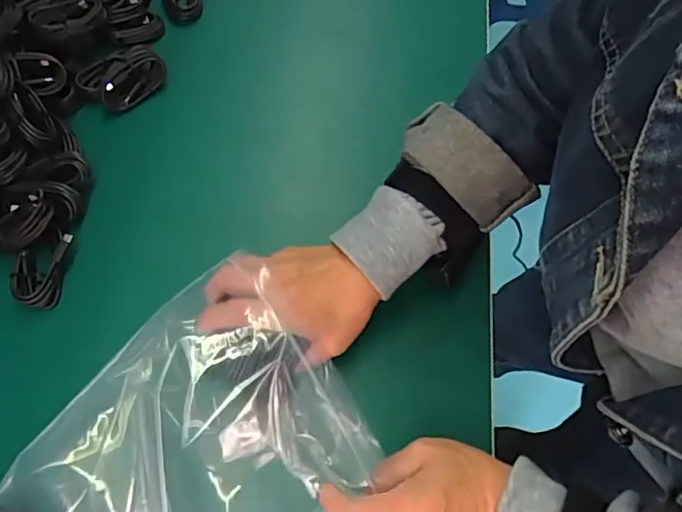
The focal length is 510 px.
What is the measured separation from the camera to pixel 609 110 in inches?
9.53

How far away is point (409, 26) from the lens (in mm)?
1075

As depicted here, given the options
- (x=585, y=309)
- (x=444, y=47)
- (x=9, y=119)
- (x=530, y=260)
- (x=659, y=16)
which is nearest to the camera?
(x=659, y=16)

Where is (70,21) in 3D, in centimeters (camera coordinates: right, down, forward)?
(-27.8, -24.0, 49.3)

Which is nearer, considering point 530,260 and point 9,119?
point 9,119

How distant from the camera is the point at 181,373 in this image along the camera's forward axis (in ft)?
1.355

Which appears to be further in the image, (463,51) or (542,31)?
(463,51)

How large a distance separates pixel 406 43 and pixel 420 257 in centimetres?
85.6

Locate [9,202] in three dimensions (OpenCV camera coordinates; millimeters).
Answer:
(-311, -50, 447)

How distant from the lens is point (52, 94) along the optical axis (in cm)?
49.5

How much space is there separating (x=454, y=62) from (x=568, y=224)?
1020 millimetres

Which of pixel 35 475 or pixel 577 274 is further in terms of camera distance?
pixel 35 475

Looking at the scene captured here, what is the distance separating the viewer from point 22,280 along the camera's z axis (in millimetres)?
430

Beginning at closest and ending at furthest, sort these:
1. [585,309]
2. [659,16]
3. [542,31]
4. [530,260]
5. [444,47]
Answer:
1. [659,16]
2. [585,309]
3. [542,31]
4. [530,260]
5. [444,47]

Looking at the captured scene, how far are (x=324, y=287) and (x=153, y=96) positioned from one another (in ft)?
1.058

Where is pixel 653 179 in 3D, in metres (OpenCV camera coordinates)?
(0.104, -0.026, 0.185)

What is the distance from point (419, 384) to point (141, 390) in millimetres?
223

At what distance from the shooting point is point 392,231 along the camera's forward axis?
0.369 m

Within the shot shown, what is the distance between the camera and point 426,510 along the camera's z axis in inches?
11.47

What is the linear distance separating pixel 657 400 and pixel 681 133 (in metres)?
0.127

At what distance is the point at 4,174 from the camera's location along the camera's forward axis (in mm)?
440

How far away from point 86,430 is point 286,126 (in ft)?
1.368

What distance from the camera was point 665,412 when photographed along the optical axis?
9.23 inches
